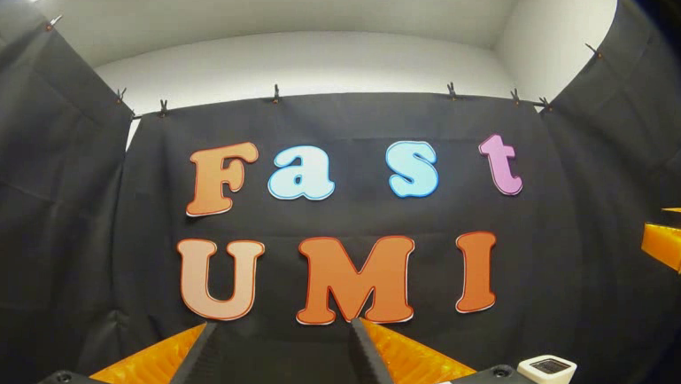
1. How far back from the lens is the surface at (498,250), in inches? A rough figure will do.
Its depth is about 30 in.
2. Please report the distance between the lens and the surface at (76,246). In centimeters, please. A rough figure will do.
Around 54 cm.
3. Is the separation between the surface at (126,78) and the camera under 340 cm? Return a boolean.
True
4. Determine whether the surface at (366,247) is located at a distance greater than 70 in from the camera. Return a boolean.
False
